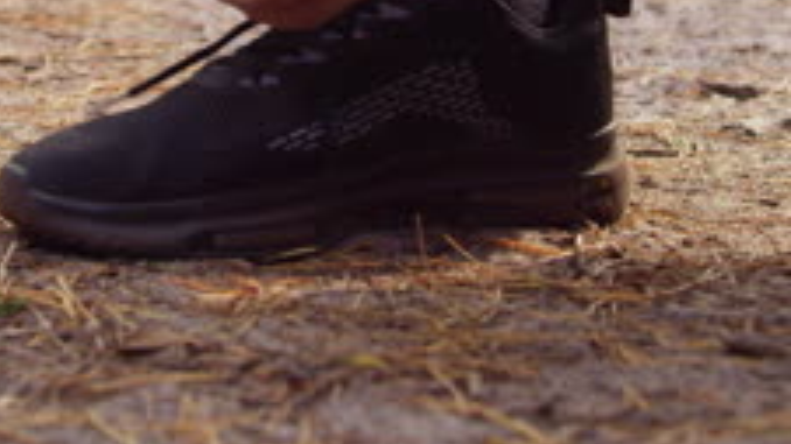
1. The shoe sole closer than 90 cm to the lens? Return JSON.
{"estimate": false}
2. I want to know how far the black training shoe is from the camera. In centimeters, please. Return JSON.
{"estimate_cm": 136}
3. dist point <505, 386> to the shoe sole at <316, 215>? In centimeters, please. Return JSON.
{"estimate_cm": 21}
4. Is the camera more than 300 cm away from point <176, 138>? Return JSON.
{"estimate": false}
5. camera to point <505, 386> distance pls
In centimeters, please. Return JSON.
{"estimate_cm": 116}
6. Quick one: depth of point <530, 194>? In centimeters, please. Return JSON.
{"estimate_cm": 138}
7. Guess how far point <474, 117> is from the lens. In centimeters, please. Return JSON.
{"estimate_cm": 137}
8. Between the black training shoe at <348, 134> and point <474, 117>, what's the distance? In centimeters, please. Return JSON.
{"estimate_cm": 6}
